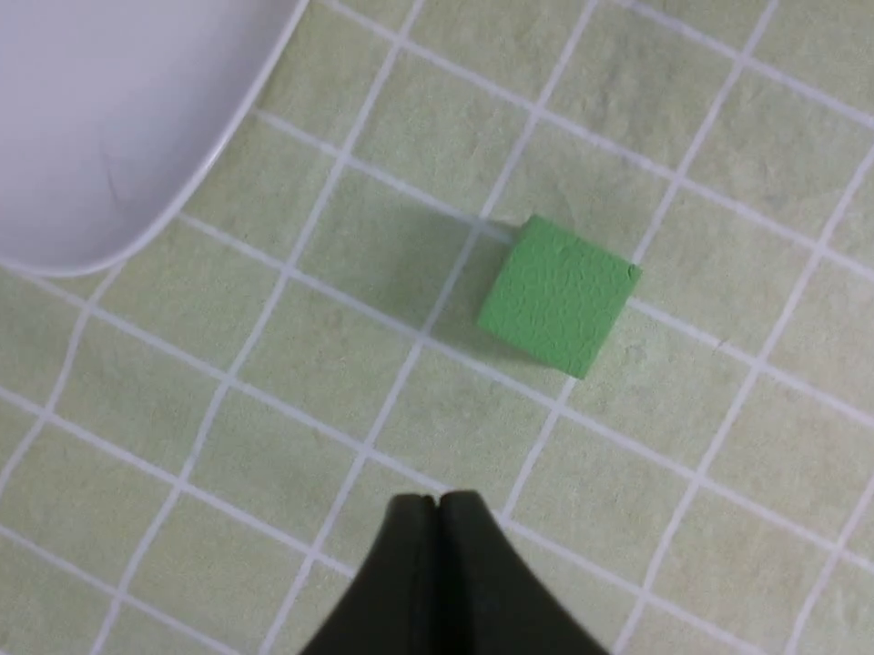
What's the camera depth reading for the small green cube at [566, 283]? 0.228 metres from the camera.
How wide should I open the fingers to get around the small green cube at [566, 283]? 0.034 metres
